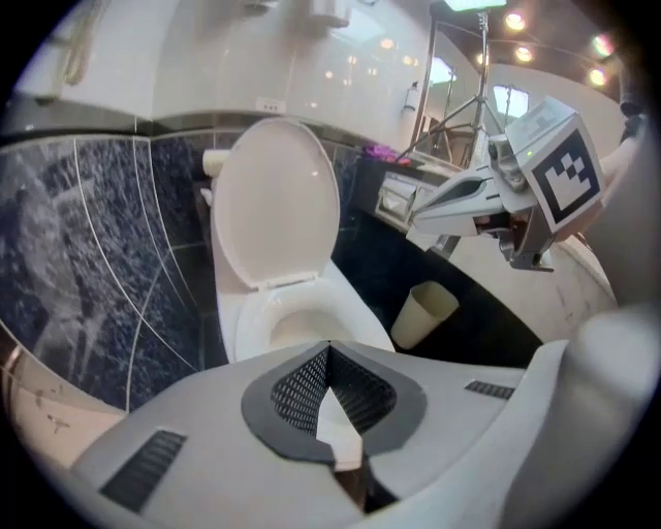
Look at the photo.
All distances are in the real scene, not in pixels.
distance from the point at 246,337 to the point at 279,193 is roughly 371 mm
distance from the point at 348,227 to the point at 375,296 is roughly 542 mm
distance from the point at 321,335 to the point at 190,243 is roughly 627 mm
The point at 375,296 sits 1083 mm from the camera.
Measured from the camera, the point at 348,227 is 861 mm away.
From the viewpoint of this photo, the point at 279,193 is 387 mm away.
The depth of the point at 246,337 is 322 mm.
